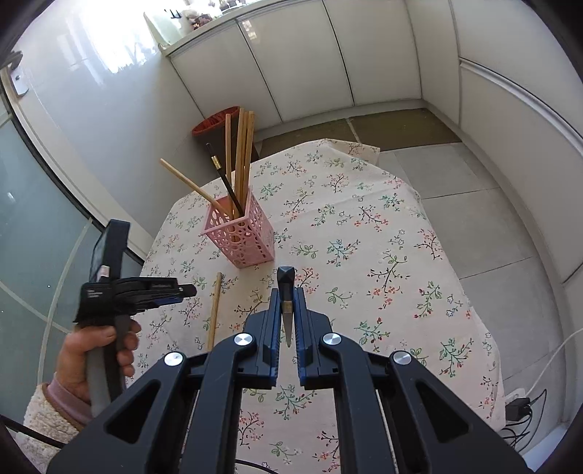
- What's nearer the camera in this picture, the red-lined bin at 215,126 or the pink perforated holder at 239,233?
- The pink perforated holder.
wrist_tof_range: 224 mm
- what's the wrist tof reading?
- The wrist ToF reads 224 mm.
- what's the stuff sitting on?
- table with a floral cloth
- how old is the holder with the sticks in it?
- Can't tell its age from the photo.
- The red-lined bin at 215,126 and the spot at 191,135: distance?
- ~8.2 in.
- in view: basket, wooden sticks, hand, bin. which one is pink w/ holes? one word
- Basket
